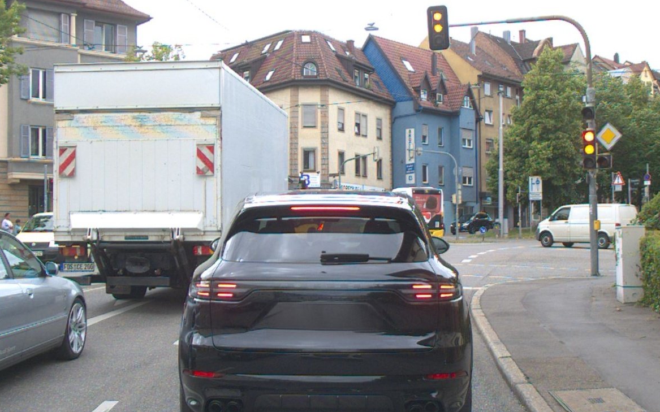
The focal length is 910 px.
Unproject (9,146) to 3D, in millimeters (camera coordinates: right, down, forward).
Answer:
(-18509, -3289, 52508)

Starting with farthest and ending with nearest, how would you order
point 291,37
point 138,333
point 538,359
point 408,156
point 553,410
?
point 408,156 > point 291,37 > point 138,333 > point 538,359 > point 553,410

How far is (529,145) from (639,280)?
175 ft

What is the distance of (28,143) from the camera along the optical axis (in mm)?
52460

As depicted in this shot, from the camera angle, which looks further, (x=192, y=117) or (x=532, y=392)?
(x=192, y=117)

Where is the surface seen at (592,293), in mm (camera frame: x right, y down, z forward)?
(4207, 1337, 14717)

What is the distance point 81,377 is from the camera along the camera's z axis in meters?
8.35

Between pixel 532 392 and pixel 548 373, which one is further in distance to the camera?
pixel 548 373

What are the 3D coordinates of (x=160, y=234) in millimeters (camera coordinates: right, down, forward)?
(-2454, 387, 13194)

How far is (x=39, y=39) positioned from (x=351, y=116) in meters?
27.0

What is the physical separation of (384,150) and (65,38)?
31621 mm

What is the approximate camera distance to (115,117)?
13300 millimetres

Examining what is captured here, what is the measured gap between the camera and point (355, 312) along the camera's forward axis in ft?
18.1

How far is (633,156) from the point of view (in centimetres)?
6988

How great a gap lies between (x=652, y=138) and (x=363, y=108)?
2245 cm

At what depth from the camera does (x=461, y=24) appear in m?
22.6

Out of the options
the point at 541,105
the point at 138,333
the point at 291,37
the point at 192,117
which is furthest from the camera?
the point at 291,37

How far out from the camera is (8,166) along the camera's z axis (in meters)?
52.5

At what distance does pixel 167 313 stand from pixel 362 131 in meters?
61.6

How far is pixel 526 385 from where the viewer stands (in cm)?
774

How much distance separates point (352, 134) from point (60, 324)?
212 ft

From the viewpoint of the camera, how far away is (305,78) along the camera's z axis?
6929cm

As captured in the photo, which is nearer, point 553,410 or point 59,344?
point 553,410
